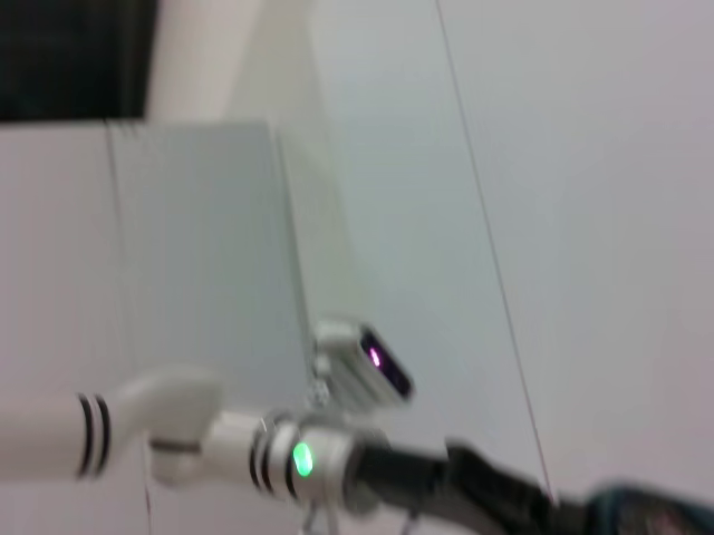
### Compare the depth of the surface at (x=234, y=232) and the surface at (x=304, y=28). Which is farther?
The surface at (x=234, y=232)

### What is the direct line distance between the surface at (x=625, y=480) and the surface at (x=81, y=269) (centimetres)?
116.8 centimeters

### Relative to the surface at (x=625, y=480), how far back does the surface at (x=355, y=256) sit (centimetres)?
48.0 centimeters

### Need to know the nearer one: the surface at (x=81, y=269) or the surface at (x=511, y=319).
The surface at (x=511, y=319)

